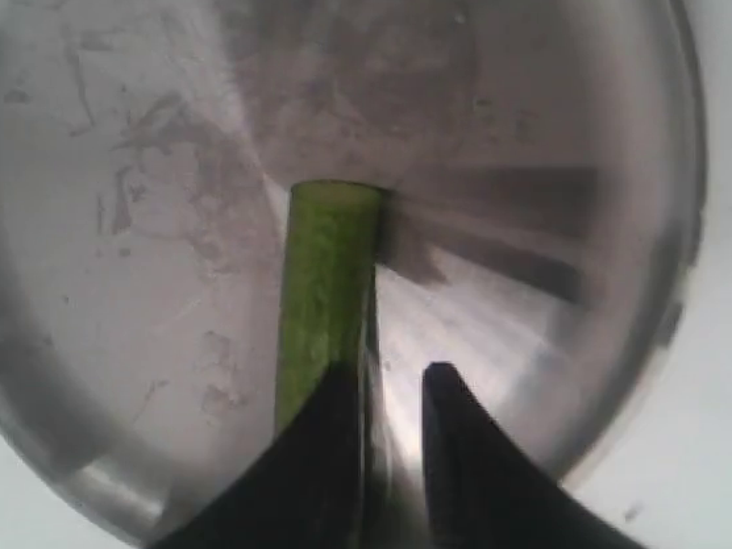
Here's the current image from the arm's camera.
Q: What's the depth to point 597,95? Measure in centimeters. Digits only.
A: 17.1
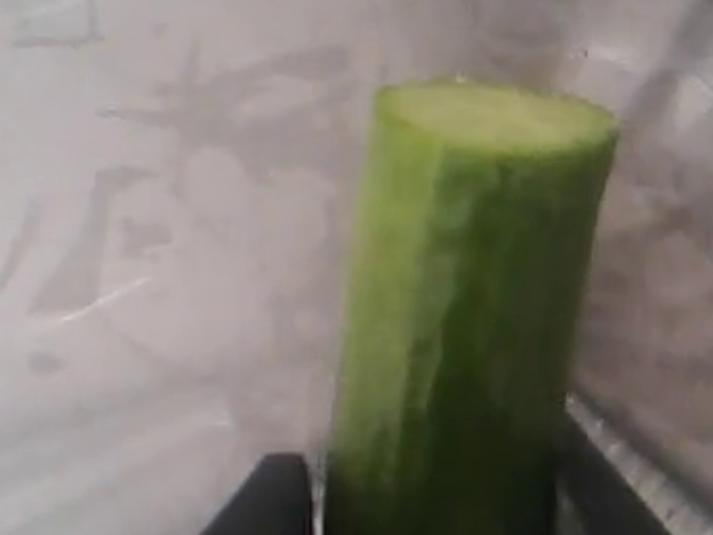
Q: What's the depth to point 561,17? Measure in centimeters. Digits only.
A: 14.0
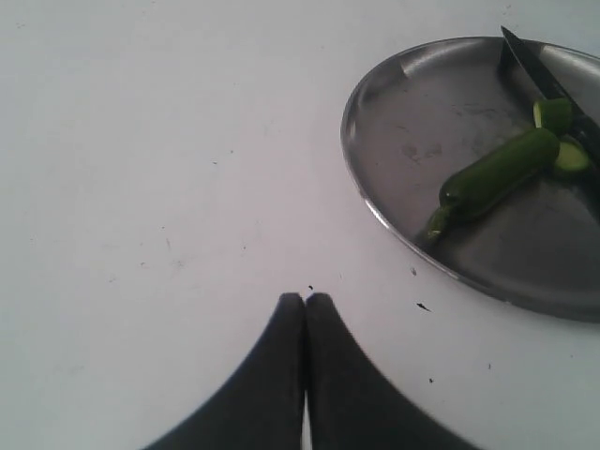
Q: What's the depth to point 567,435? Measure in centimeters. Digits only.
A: 19.1
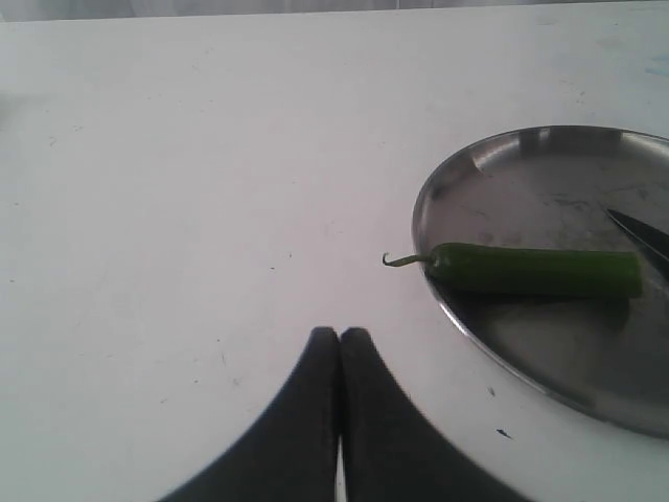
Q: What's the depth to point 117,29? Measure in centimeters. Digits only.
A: 64.4
